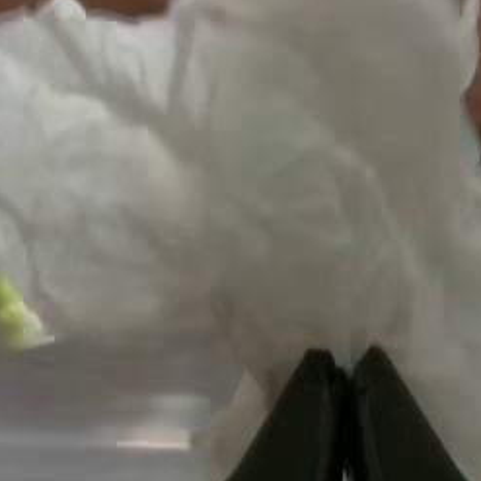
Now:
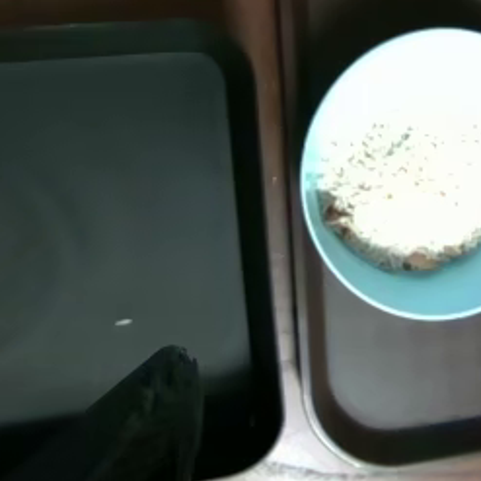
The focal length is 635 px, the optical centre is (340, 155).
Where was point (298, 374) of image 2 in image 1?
out of view
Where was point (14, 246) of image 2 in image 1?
out of view
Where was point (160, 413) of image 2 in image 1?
on the gripper
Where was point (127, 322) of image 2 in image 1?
out of view
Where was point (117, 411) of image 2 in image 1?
on the gripper
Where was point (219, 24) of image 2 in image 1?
out of view
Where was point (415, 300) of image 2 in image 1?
out of view
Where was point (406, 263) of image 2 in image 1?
out of view
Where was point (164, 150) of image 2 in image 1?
out of view
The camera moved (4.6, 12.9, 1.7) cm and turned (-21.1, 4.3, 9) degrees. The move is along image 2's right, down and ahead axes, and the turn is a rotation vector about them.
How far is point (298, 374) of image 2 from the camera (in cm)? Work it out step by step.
In image 1: out of view, so can't triangulate
Depth ~ 30.0 cm
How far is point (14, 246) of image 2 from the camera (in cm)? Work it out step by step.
In image 1: out of view, so can't triangulate
Depth ~ 27.0 cm
